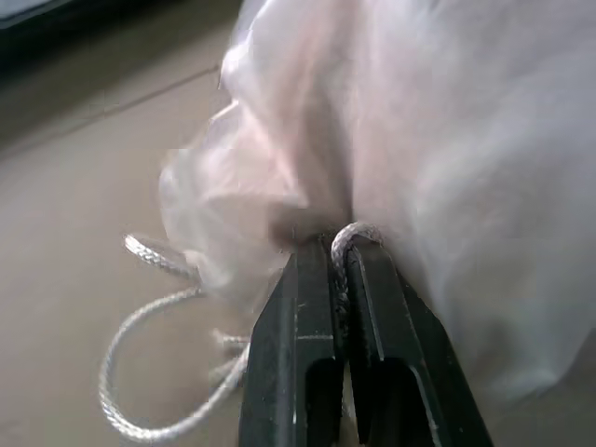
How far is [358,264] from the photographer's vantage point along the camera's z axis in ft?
0.244

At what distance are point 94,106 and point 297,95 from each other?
134 millimetres

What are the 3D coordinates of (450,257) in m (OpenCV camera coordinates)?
(0.030, 0.006, 0.072)

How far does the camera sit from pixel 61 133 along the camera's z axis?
0.171 meters

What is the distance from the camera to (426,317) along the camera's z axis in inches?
2.60

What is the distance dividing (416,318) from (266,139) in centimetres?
5.8

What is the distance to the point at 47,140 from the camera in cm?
17.0

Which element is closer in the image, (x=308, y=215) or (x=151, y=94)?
(x=308, y=215)

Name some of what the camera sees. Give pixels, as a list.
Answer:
- white cord [107,366]

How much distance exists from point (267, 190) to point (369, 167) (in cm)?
2.6

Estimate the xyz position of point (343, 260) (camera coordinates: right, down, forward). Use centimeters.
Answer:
(0.9, 0.7, 7.8)

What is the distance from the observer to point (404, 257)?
80 millimetres

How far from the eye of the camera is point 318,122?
0.091 meters

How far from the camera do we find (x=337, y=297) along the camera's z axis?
0.236ft

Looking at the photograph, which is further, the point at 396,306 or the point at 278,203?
the point at 278,203

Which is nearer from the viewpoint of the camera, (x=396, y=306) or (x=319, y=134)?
(x=396, y=306)

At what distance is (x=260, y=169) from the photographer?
0.312 ft

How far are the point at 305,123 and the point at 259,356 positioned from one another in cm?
5.6
